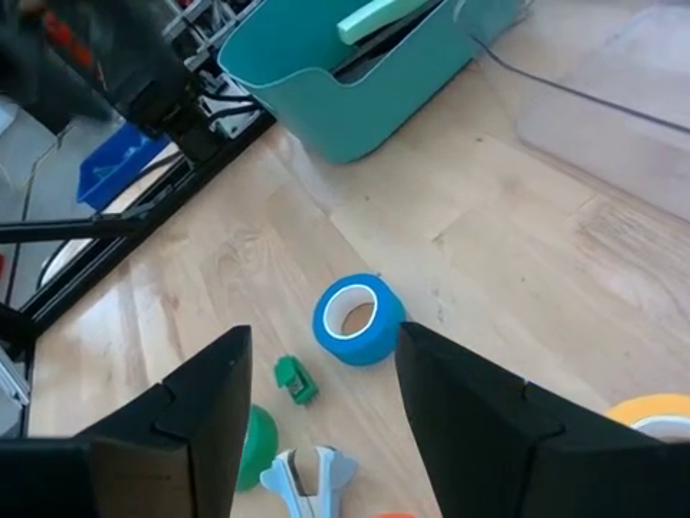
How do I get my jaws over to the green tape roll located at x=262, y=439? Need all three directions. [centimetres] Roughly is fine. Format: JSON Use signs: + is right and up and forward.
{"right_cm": -2, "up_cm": -17, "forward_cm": 16}
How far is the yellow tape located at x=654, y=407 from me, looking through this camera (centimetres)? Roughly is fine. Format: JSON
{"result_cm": 20}
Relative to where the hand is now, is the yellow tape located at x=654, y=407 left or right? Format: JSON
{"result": "right"}
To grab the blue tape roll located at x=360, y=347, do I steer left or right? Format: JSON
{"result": "right"}
